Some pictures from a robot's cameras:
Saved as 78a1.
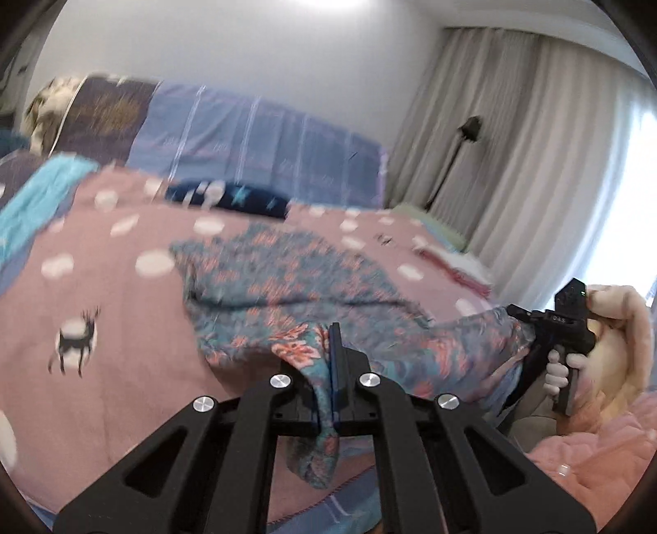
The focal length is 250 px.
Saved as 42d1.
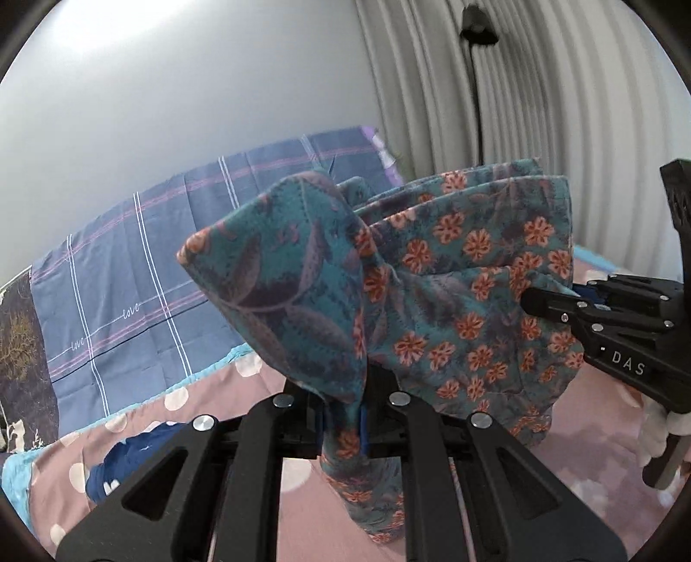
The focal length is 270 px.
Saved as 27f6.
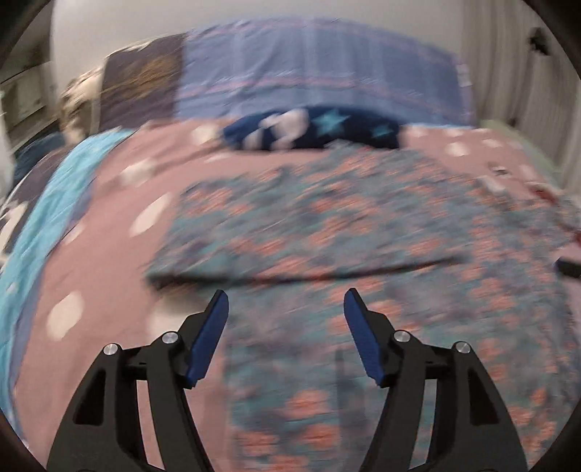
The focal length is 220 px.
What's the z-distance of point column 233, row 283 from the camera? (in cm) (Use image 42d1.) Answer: Roughly 6.4 cm from the viewpoint.
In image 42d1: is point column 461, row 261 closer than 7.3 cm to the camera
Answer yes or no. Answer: no
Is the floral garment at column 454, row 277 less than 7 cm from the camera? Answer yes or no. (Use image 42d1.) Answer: no
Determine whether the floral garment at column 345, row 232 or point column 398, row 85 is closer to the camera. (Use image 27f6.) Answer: The floral garment at column 345, row 232 is closer to the camera.
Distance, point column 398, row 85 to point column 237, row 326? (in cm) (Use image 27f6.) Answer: ~109.3 cm
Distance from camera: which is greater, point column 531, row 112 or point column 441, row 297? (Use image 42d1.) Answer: The farther one is point column 531, row 112.
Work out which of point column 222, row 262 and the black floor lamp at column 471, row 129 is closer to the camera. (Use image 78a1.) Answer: point column 222, row 262
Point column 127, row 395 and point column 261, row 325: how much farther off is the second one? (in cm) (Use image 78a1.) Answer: About 14.5 cm further away.
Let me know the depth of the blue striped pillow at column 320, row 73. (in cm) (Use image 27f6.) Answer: Around 71.3 cm.
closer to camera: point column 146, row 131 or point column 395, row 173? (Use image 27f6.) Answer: Point column 395, row 173 is the nearer one.
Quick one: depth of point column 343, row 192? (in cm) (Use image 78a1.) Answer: I'd say 139.3 cm.
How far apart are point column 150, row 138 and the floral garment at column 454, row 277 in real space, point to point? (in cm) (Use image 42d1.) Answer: Close to 100.1 cm.
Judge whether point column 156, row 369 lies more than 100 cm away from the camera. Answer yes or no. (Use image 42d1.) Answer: no
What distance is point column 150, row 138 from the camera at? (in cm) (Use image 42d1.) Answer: Point column 150, row 138 sits about 63.2 cm away.
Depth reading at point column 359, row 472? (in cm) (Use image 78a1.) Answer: The depth is 17.9 cm.
